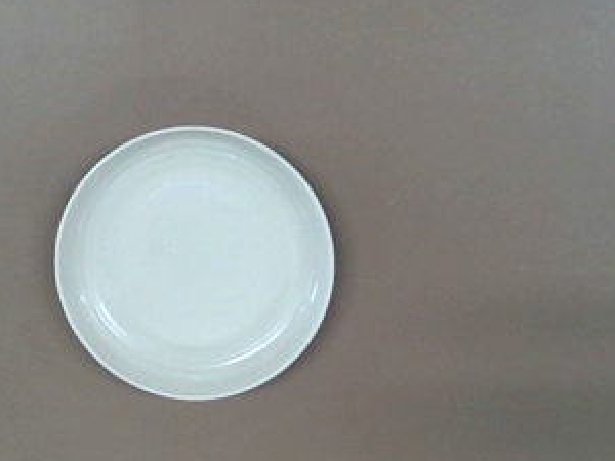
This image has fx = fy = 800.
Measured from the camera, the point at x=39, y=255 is 57.5 cm away.
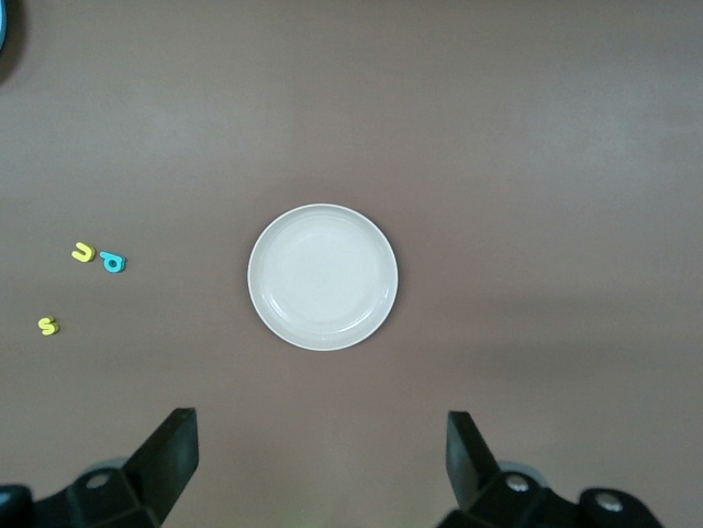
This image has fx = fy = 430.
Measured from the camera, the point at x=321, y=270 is 57.9 cm away.
